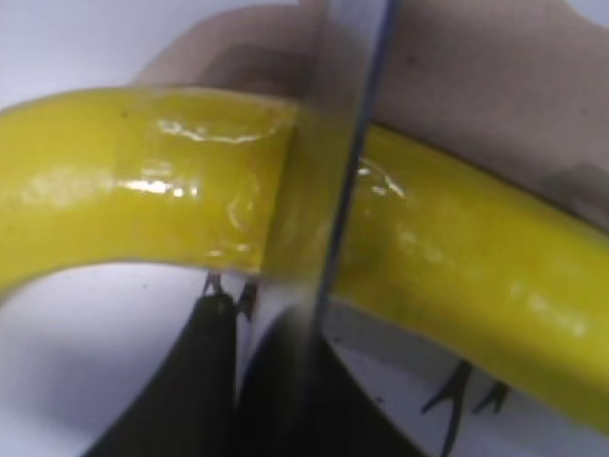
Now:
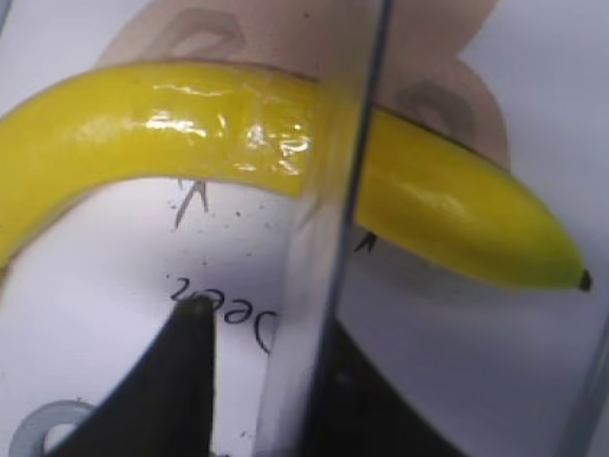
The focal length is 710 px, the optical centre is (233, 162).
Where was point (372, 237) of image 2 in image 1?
[501, 391]
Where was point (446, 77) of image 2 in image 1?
out of view
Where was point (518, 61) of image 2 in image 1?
out of view
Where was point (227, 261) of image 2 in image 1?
hidden
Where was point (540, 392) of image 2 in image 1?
out of view
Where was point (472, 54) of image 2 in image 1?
out of view
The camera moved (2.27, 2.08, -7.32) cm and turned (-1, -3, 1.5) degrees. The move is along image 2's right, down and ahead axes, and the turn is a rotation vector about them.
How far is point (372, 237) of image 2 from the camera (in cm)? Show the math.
In image 1: (501, 391)
Lens distortion: small
Without the rotation = (501, 391) rotated by (1, 3, -1.5) degrees = (549, 375)
Disparity in x = 549 - 372 = 177 px
Pixels from centre = 549 - 233 = 316 px
Depth = (focal length · move right - pixels from centre · move ahead) / disparity = (710 · 2.27 - 316 · (-7.32)) / 177 = (1611.7 - (-2313.12)) / 177 = 3924.82 / 177 = 22.2 cm
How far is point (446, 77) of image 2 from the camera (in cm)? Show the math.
In image 1: out of view, so can't triangulate
Estimated depth ≈ 22.1 cm
